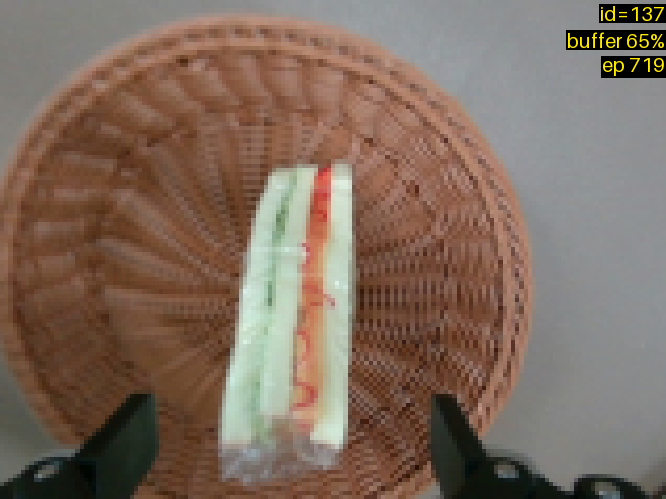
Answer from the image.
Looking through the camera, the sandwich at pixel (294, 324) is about 19.8 cm away.
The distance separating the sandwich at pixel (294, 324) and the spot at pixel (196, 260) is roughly 11.6 cm.
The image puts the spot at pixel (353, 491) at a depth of 28.6 cm.
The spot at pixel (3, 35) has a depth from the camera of 27.4 cm.
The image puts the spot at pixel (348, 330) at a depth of 20.7 cm.
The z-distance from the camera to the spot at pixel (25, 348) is 26.2 cm.
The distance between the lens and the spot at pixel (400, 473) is 27.8 cm.
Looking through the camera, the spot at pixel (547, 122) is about 27.1 cm away.
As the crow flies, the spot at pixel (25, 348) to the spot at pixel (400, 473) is 22.9 cm.
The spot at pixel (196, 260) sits 28.8 cm from the camera.
